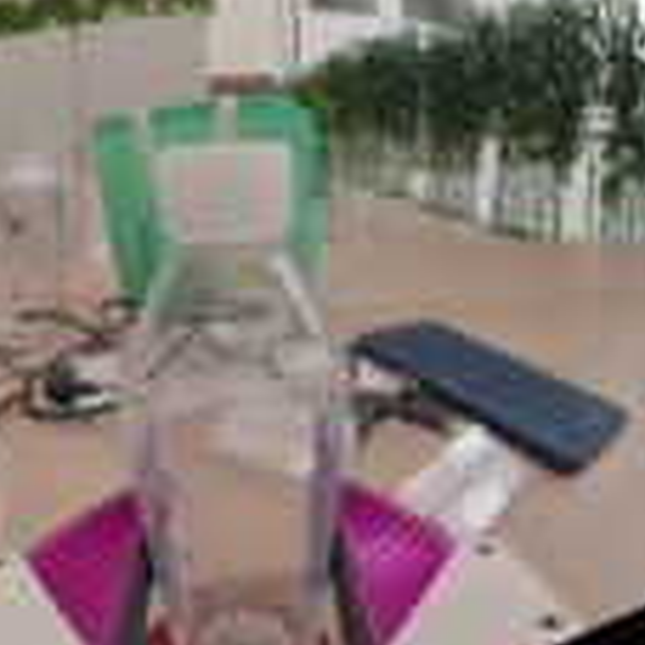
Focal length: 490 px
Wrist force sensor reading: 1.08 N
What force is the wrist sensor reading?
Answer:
1.08 N
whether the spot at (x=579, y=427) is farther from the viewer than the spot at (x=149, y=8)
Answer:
Nope.
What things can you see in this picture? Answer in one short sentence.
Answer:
I can see a clear bottle, a keyboard, a green bag, black cables and a wooden table, with plants in the background.
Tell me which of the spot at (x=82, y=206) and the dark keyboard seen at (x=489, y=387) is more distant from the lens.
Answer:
The spot at (x=82, y=206).
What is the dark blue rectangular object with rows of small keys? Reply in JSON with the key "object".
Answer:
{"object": "keyboard"}
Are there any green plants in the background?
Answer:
Yes, there are.
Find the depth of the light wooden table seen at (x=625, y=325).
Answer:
60.2 centimeters.
